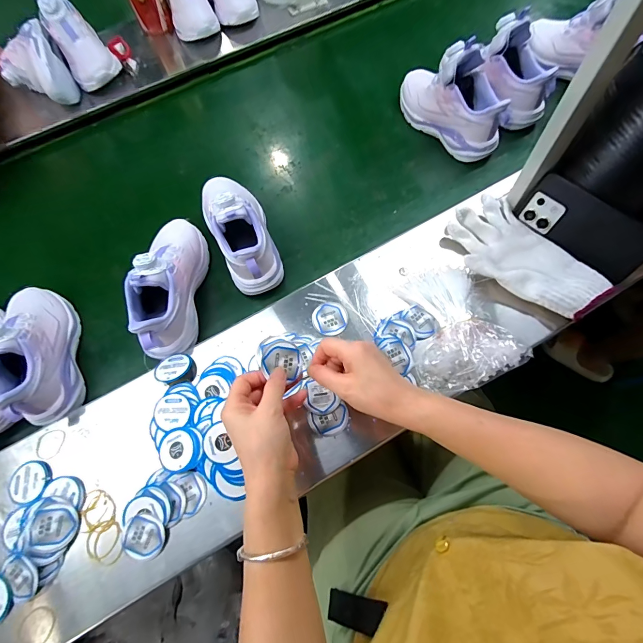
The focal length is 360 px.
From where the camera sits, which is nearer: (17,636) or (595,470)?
(595,470)

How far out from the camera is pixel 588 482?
291mm

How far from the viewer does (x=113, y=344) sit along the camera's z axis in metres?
0.523

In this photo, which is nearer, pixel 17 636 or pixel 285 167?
pixel 17 636

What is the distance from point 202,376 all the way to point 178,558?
201 mm

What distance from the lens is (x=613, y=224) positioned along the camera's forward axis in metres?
0.470

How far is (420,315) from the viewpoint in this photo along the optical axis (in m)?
0.481

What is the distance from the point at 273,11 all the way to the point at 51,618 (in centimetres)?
107.1

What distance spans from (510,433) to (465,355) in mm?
126

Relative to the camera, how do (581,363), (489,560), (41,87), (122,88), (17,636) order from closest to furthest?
(489,560) < (17,636) < (41,87) < (122,88) < (581,363)

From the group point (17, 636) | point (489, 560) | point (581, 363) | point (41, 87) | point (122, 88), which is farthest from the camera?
point (581, 363)

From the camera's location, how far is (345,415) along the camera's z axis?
43.7 cm

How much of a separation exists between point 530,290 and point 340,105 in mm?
507

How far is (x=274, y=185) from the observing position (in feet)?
2.090

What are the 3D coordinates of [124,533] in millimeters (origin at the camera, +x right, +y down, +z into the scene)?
(-217, 234, 397)

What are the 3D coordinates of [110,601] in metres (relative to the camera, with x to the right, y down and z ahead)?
(-0.219, 0.291, 0.375)

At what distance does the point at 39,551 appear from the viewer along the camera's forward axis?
1.256 ft

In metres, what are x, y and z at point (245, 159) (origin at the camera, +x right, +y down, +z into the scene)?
(-0.141, -0.301, 0.667)

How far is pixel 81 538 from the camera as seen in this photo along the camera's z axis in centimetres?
39.9

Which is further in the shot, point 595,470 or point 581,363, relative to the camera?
point 581,363

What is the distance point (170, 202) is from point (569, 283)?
24.43 inches

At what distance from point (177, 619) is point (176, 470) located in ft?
1.279

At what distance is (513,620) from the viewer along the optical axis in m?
0.253
